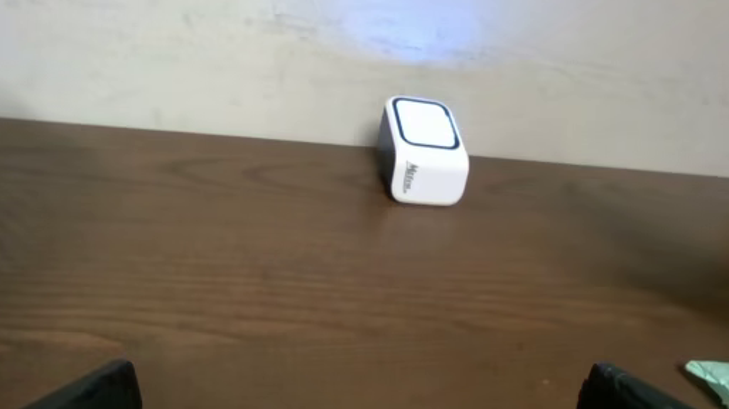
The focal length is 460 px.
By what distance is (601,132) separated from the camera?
73.0cm

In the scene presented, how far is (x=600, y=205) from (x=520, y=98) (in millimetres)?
185

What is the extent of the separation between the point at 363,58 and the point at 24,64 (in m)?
0.377

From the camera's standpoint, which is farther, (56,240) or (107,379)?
(56,240)

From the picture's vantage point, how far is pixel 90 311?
30.7cm

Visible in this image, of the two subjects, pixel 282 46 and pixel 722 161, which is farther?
pixel 722 161

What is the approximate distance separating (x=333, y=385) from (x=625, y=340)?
0.266 metres

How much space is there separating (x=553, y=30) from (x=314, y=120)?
1.110ft

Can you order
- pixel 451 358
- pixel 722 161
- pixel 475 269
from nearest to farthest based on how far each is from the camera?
pixel 451 358
pixel 475 269
pixel 722 161

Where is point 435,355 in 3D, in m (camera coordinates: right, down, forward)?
(0.052, 0.111, 0.335)

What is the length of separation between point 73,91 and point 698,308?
0.709 metres

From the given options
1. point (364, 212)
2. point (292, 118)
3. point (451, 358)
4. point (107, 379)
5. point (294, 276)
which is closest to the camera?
point (107, 379)

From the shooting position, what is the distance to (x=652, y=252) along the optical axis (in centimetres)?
54.8

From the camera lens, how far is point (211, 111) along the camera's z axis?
56.9 centimetres

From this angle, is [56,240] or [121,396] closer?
[121,396]

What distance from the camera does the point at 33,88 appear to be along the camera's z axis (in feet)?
1.670

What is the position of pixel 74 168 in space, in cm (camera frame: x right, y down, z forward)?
(-29.1, -3.6, 45.8)

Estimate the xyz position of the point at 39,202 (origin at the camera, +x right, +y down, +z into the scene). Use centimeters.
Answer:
(-28.7, -0.2, 39.9)

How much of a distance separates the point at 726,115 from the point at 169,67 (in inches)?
33.84

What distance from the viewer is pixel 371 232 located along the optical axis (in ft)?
1.526

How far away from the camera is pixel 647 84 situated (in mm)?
703

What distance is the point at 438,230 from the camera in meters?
0.491

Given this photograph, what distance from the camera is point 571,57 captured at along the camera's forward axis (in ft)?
2.134
